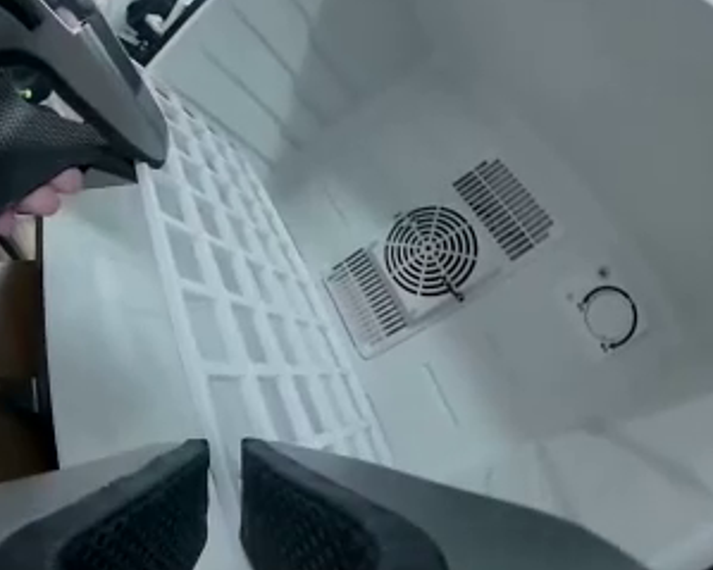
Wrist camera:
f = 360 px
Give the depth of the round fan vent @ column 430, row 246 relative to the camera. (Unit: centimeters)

Somewhere near 32.3 cm.

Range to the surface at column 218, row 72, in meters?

About 0.252 m.

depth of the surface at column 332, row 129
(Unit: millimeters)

Depth: 374 mm.

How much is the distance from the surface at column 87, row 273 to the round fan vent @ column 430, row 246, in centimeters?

My estimate is 31.3 cm.

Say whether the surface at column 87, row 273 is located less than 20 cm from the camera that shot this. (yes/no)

No.

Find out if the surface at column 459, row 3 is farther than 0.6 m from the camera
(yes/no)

No.

